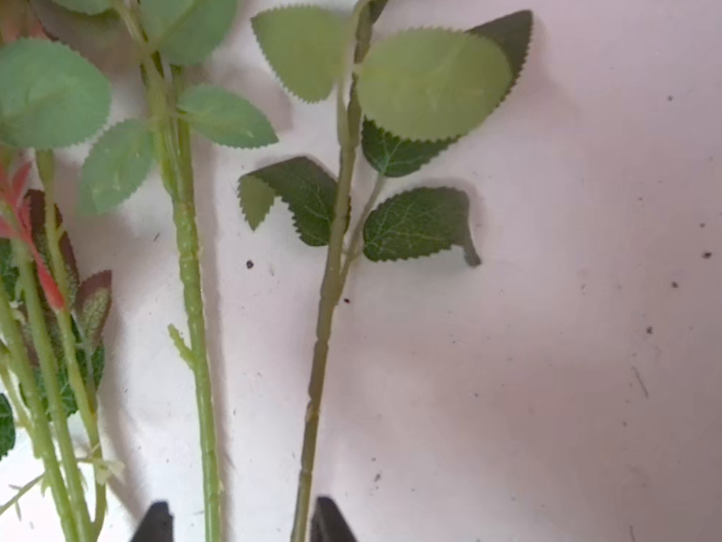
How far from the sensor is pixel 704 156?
0.20 metres

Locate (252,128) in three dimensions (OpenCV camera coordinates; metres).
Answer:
(-0.037, -0.044, 0.156)

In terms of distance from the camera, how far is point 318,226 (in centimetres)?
16.9

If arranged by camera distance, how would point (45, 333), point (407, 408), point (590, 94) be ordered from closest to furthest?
point (45, 333) → point (407, 408) → point (590, 94)

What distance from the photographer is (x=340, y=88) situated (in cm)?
17.3

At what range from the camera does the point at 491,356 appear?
0.594ft

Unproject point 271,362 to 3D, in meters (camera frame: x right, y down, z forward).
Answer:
(-0.032, 0.029, 0.166)

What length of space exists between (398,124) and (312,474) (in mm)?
108

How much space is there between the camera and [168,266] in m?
0.16

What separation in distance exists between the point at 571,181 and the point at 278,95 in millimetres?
106

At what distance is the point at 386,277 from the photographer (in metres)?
0.18

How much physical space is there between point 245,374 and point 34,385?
66 mm

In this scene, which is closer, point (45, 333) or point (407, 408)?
point (45, 333)

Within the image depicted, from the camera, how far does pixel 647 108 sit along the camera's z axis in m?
0.20

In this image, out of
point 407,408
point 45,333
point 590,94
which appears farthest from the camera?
point 590,94

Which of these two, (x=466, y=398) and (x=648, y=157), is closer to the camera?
(x=466, y=398)

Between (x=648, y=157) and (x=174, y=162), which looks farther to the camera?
(x=648, y=157)

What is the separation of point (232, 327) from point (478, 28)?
0.437 ft

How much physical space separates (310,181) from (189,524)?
0.11m

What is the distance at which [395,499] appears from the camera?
170 millimetres

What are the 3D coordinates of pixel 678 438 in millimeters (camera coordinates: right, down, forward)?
(98, 50, 191)

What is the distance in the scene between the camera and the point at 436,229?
0.17 metres

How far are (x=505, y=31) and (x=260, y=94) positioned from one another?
3.53 inches
